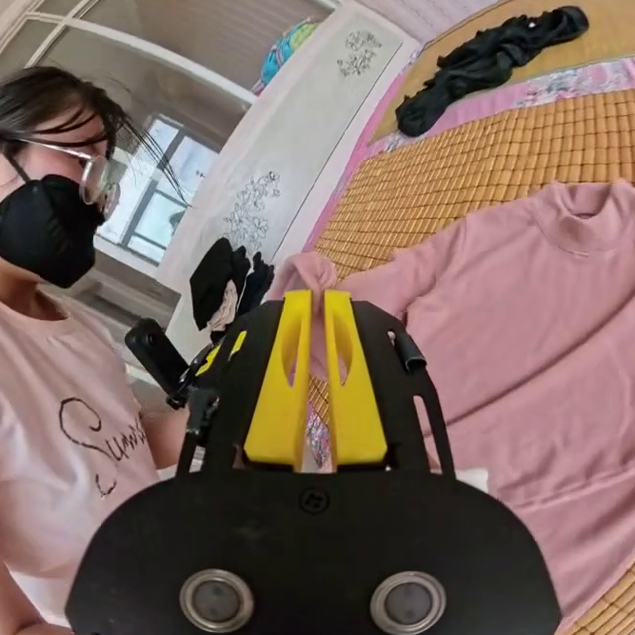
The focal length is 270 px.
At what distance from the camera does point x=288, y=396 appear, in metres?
0.07 m
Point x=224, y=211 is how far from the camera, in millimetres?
950 mm
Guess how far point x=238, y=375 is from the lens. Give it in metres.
0.08 m
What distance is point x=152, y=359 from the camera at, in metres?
0.29 m
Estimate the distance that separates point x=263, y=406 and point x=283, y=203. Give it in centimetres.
105 cm
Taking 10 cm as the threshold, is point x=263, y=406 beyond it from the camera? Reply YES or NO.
NO
